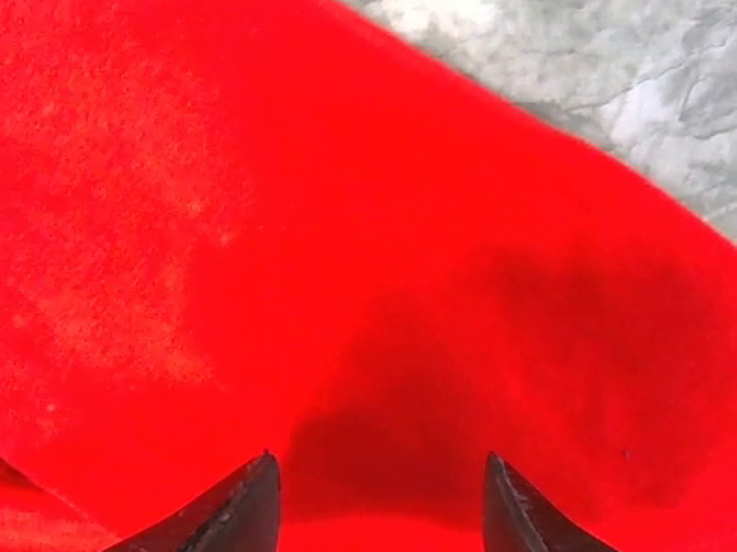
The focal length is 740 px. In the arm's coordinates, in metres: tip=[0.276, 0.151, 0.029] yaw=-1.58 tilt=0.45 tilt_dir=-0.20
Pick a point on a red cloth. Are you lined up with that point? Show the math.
Red cloth: pixel (142, 213)
Where the gripper would land: (376, 448)
Error right in the image ≈ -0.042 m
Error up in the image ≈ 0.052 m
Image right, in the arm's axes = (cos(yaw), sin(yaw)) = (cos(-1.58), sin(-1.58)) = (-0.009, -1.000)
Image up, in the arm's axes = (-sin(yaw), cos(yaw)) = (1.000, -0.009)
Move = error right × image right + error up × image up = -0.042 × (-0.009, -1.000) + 0.052 × (1.000, -0.009) = (0.052, 0.042) m
New position = tip + move = (0.276, 0.151) + (0.052, 0.042) = (0.328, 0.193) m
Distance to move = √(0.052² + 0.042²) = 0.067 m
Lined up (within 0.02 m)? 0.067 ≥ 0.02, so no
